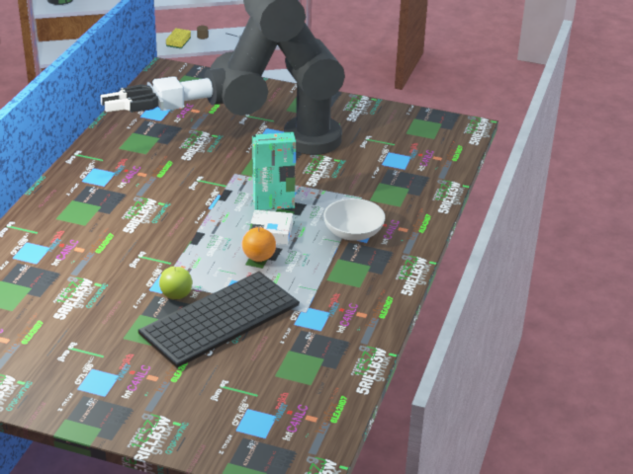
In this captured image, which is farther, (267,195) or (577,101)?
(577,101)

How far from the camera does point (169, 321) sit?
7.944 feet

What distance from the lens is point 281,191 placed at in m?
2.747

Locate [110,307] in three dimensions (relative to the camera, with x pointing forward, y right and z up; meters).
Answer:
(2.480, -0.413, -0.142)

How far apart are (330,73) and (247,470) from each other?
3.528 ft

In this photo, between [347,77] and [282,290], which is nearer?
[282,290]

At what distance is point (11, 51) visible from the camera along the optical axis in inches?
188.88

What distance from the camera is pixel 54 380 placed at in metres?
2.303

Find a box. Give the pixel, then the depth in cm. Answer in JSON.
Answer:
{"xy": [274, 171], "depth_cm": 271.3}

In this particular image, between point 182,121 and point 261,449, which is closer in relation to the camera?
point 261,449

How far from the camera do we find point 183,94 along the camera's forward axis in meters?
2.801

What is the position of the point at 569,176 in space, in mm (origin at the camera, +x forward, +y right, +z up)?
(4176, 853, 205)

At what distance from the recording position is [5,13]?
199.51 inches

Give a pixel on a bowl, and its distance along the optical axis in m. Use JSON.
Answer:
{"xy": [354, 218], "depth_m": 2.740}

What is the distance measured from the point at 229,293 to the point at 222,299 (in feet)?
0.084

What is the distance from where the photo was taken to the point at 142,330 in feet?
7.882

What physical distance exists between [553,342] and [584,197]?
76.2 cm

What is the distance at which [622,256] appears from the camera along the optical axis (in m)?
3.815

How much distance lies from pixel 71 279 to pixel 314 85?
0.732 m
